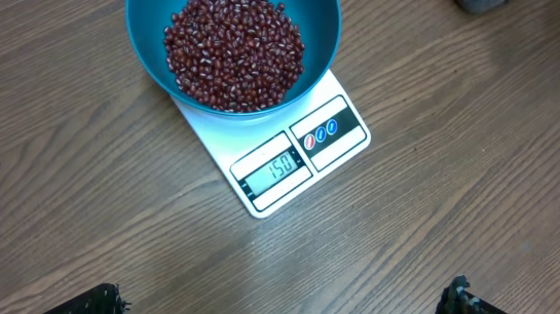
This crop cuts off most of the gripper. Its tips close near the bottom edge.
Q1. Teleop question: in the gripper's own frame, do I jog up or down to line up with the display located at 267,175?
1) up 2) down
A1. 2)

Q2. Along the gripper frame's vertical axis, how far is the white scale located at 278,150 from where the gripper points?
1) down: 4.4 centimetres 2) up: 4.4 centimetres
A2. 1)

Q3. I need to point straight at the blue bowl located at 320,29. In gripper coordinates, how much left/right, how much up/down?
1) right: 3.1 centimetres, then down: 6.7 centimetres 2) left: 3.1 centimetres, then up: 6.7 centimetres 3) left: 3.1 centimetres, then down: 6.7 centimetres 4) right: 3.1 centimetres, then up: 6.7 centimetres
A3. 4)

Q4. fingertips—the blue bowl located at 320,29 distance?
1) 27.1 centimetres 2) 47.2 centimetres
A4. 1)

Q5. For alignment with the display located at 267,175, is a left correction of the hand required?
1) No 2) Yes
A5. 2)

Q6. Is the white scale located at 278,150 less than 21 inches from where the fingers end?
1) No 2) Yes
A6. 2)

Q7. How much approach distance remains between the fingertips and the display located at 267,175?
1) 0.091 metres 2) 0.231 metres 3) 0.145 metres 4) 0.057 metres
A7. 2)

